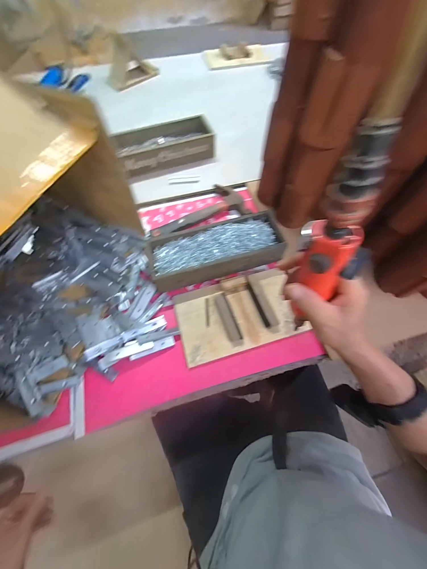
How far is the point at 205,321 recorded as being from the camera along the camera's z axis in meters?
0.421

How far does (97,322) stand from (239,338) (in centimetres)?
27.3

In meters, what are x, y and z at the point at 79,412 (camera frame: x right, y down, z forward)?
(-0.225, 0.215, 0.360)

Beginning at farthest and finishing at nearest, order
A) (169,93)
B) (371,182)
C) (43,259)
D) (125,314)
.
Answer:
(169,93) > (43,259) > (125,314) > (371,182)

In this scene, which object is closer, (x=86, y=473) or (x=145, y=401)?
(x=145, y=401)

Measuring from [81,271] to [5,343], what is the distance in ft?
0.575

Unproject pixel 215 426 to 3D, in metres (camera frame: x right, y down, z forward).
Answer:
(0.004, 0.333, 0.504)

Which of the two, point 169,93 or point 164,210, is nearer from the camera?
point 164,210

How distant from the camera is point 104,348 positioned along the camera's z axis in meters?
0.389

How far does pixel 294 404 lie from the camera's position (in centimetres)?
48.3

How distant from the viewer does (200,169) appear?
0.615 m

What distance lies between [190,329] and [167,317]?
54mm

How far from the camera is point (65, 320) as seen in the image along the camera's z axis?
39.7cm

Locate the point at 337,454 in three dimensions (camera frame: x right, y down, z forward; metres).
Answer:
(0.237, 0.325, 0.410)

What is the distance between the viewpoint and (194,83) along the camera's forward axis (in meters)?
0.804

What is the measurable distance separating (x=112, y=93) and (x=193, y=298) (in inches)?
33.68

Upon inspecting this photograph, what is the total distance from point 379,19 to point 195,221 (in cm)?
39.3

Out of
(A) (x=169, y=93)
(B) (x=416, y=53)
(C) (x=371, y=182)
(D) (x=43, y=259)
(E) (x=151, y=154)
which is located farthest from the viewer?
(A) (x=169, y=93)

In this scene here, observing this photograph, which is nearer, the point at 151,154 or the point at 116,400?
the point at 116,400

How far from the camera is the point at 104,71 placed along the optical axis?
2.695 ft

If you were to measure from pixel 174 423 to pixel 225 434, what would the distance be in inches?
4.68

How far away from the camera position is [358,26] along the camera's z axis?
262mm

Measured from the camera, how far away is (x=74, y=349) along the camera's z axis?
384mm
